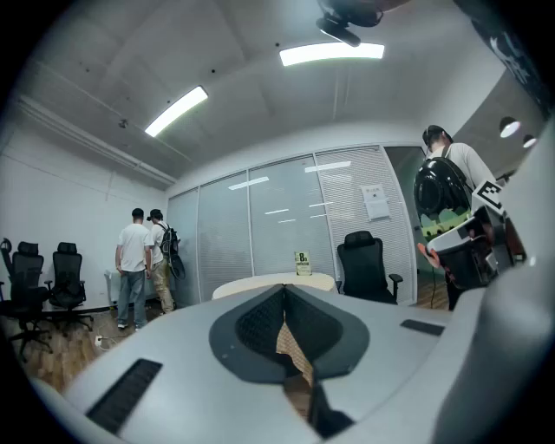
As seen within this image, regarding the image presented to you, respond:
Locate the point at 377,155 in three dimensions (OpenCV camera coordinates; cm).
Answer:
(153.1, -102.0, 163.0)

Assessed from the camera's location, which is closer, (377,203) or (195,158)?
(377,203)

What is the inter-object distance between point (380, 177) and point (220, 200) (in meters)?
2.56

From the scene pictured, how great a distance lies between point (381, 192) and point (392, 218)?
378mm

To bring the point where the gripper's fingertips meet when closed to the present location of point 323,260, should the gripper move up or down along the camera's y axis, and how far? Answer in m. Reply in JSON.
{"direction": "down", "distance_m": 0.451}

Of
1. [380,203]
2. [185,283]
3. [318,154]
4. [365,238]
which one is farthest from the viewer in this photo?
[185,283]

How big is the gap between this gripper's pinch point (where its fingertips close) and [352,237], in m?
1.55

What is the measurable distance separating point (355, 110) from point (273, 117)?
160.8 centimetres

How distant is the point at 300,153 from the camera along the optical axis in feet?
6.29

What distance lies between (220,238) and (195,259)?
0.68m

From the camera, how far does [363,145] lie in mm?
1685

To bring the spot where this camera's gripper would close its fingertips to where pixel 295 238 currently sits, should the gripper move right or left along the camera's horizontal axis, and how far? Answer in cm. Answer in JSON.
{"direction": "right", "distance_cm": 20.5}

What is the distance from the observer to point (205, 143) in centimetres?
256.9

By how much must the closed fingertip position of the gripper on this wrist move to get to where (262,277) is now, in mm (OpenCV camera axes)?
(-199, 581, 1292)

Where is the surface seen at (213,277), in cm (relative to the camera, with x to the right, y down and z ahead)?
(-106.7, 91.6, 190.7)

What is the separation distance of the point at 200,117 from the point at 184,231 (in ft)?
7.59

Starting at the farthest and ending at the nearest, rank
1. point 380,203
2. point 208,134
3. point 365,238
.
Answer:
point 208,134
point 380,203
point 365,238

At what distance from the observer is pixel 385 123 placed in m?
1.65

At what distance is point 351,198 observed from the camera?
1.63 m

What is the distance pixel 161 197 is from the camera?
8.245 ft

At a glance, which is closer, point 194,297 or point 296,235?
point 296,235

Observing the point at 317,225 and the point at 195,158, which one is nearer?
the point at 317,225

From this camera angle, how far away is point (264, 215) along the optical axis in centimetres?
188.6

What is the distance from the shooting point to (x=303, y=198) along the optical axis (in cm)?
179.3

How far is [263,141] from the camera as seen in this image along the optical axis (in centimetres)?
215.9

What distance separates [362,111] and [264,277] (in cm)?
324.3

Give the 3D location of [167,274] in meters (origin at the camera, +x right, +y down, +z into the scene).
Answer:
(-1.770, 0.852, 1.622)
